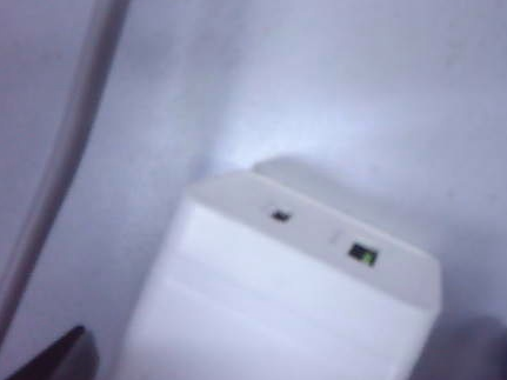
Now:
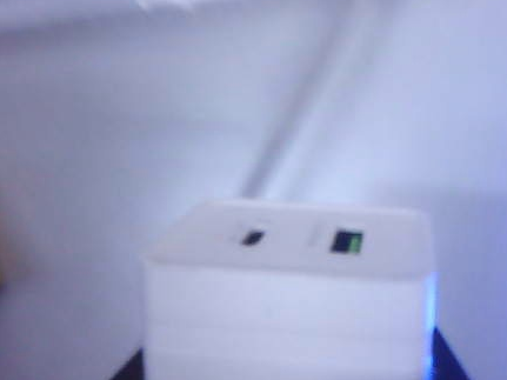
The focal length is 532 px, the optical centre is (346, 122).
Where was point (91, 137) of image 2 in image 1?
out of view
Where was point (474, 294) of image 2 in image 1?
out of view
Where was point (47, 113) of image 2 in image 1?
out of view
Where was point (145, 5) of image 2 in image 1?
out of view
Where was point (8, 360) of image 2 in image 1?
out of view
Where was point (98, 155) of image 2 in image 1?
out of view
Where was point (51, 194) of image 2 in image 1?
out of view
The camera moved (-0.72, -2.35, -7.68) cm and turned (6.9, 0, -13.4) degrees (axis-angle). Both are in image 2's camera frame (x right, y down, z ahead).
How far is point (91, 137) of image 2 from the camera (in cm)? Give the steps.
Match in image 1: out of view, so can't triangulate
Depth ≈ 20.1 cm
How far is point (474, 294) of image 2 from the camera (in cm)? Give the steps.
Match in image 1: out of view, so can't triangulate
Depth ≈ 17.7 cm
